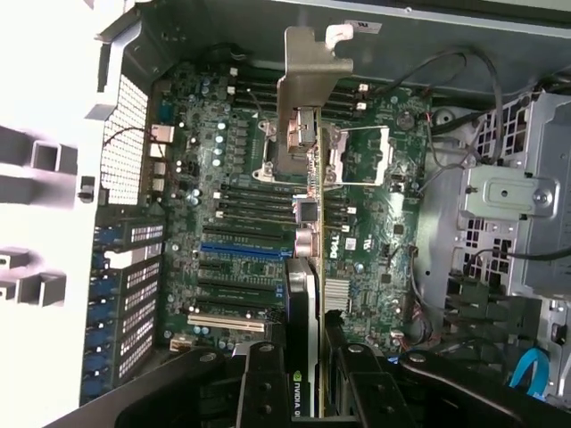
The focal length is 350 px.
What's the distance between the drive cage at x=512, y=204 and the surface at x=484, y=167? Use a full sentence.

distance from the drive cage at x=512, y=204 to the surface at x=484, y=167 is roughly 4.4 cm

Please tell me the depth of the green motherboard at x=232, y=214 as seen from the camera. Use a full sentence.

The range from the camera to the green motherboard at x=232, y=214 is 39.6 cm.

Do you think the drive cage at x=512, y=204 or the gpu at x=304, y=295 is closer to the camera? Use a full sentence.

Depth-wise, of the drive cage at x=512, y=204 and the gpu at x=304, y=295, the nearer is the gpu.

